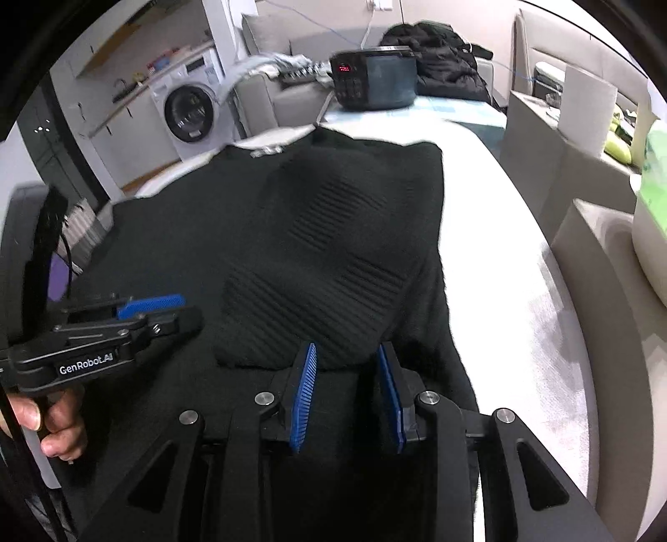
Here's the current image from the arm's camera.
1. Can you tell how far point (x=235, y=274) is from the camera?
Approx. 18.8 centimetres.
2. Camera-to-point (x=500, y=326) range?
Approx. 14.5 centimetres.
3. Which object lies further away from the lens, point (x=387, y=369) or point (x=151, y=383)?
Point (x=151, y=383).
4. Which object lies further away from the lens, point (x=555, y=361) or point (x=329, y=484)?
Point (x=555, y=361).
5. Distance of point (x=349, y=263) from the lens?
Approx. 17.7 centimetres.
6. Not the pixel distance, the real one: how far is point (x=329, y=484) from point (x=235, y=274)?
Approx. 16.1 centimetres.
